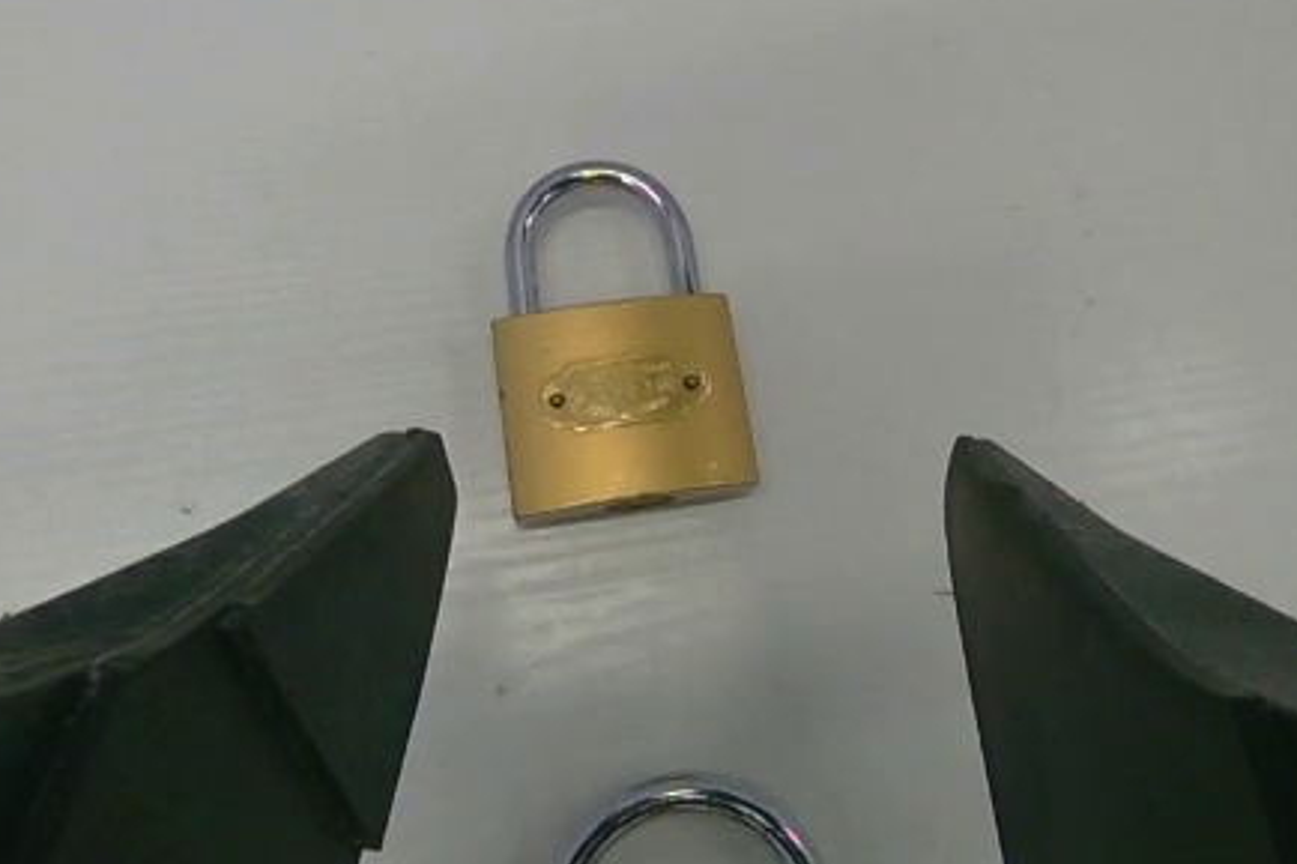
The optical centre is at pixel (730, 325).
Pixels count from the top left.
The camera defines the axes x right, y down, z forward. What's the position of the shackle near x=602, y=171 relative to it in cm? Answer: [-2.7, -3.3, 25.1]
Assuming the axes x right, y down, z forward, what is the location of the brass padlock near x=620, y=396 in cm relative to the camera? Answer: [-2.1, 1.4, 22.9]
